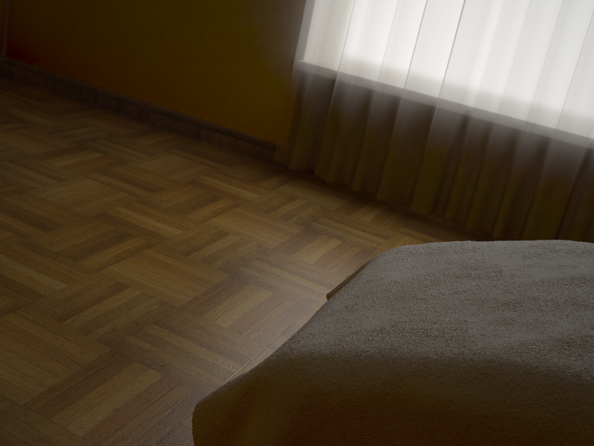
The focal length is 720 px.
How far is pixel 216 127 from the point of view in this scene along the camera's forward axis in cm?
322

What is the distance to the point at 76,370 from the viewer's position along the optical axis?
152 centimetres

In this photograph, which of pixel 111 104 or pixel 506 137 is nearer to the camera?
pixel 506 137

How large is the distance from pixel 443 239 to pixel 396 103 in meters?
0.55

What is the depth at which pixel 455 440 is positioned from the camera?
0.92 meters

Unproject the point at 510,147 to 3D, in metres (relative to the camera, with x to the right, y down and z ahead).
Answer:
(0.78, -0.28, 2.63)

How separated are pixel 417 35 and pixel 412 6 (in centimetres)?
11

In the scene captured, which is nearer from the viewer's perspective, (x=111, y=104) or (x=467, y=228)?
(x=467, y=228)

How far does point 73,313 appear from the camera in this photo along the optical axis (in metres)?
1.72

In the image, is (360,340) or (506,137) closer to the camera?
(360,340)

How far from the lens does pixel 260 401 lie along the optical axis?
1048 millimetres

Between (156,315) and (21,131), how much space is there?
149cm

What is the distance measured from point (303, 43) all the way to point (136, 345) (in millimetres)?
1615

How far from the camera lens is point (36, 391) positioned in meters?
1.44

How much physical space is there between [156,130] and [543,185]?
67.7 inches

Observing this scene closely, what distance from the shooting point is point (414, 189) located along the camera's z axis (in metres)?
2.80

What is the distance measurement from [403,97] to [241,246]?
91 cm

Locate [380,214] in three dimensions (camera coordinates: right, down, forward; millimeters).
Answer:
(327, -33, 2807)

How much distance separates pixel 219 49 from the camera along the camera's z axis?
312 cm

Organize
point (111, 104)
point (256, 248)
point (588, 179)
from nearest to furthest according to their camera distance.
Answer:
point (256, 248) < point (588, 179) < point (111, 104)

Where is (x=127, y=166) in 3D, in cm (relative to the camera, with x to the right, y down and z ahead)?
(-65, -22, 275)

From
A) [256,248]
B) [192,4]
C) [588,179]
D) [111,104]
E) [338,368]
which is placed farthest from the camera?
[111,104]

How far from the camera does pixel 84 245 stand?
206 cm
